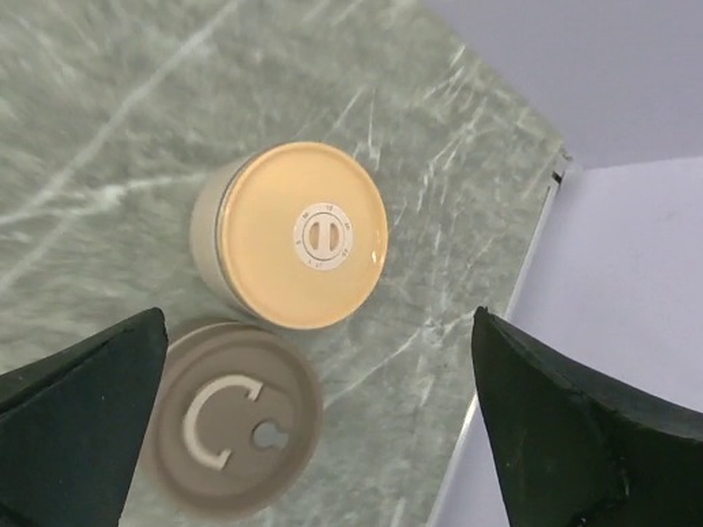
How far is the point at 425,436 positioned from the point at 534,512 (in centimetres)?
40.0

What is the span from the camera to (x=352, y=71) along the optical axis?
1.388 ft

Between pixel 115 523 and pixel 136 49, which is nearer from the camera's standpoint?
pixel 115 523

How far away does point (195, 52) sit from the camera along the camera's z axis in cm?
35.4

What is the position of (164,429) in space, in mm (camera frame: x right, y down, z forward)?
(-104, 92, 295)

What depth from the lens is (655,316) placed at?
1.552 ft

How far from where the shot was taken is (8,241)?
0.989ft

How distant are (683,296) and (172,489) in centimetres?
43.0

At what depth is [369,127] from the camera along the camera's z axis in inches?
17.14

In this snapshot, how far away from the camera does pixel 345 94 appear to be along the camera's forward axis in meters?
0.42

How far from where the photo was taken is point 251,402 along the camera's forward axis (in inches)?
12.64

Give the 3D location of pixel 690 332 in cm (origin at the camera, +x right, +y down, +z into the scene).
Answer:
(27.9, 5.7, 44.7)

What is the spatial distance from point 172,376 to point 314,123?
21.6 cm

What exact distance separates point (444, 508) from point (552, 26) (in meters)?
0.43

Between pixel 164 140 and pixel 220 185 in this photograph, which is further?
pixel 164 140

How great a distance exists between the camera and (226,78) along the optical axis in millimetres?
367

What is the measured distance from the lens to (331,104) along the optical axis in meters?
0.41

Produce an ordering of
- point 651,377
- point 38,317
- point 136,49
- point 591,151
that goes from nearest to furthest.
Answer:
point 38,317, point 136,49, point 651,377, point 591,151

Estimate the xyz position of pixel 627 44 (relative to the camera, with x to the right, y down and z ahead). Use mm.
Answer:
(215, -171, 419)

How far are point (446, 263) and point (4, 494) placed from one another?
435 millimetres

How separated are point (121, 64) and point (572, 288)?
0.46 meters

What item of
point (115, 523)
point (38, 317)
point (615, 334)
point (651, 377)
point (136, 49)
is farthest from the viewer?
point (615, 334)

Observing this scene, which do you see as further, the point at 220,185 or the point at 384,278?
the point at 384,278
